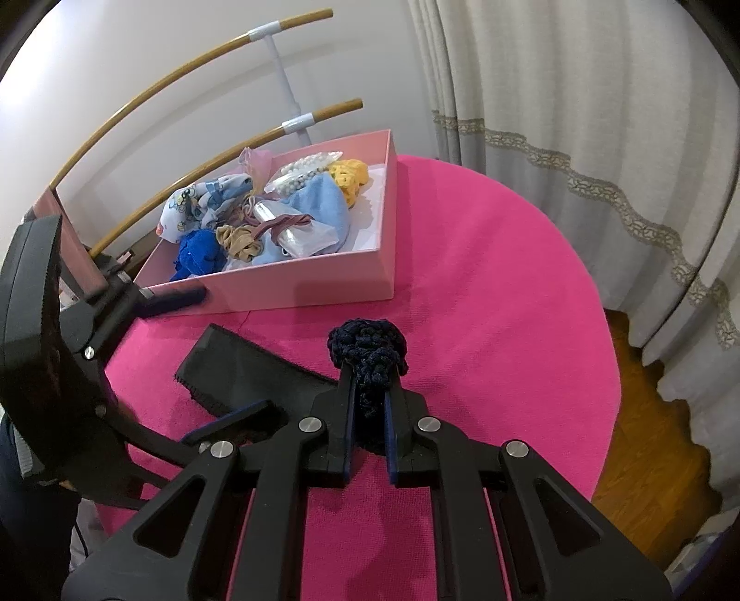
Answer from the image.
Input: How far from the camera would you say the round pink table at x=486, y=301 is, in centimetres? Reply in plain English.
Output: The round pink table at x=486, y=301 is at a depth of 18 centimetres.
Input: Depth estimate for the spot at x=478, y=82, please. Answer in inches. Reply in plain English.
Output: In this image, the depth of the spot at x=478, y=82 is roughly 37 inches.
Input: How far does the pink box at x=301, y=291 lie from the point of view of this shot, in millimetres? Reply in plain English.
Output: The pink box at x=301, y=291 appears at a camera distance of 208 millimetres.
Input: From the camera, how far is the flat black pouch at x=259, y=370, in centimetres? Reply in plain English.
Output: The range from the camera to the flat black pouch at x=259, y=370 is 16 centimetres.
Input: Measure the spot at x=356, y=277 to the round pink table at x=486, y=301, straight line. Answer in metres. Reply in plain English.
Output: Measured in 3D, the distance from the spot at x=356, y=277 to the round pink table at x=486, y=301 is 0.09 metres.
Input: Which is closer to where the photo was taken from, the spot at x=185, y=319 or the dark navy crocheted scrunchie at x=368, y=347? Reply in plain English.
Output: From the camera's viewpoint, the closer of the spot at x=185, y=319 and the dark navy crocheted scrunchie at x=368, y=347 is the dark navy crocheted scrunchie at x=368, y=347.
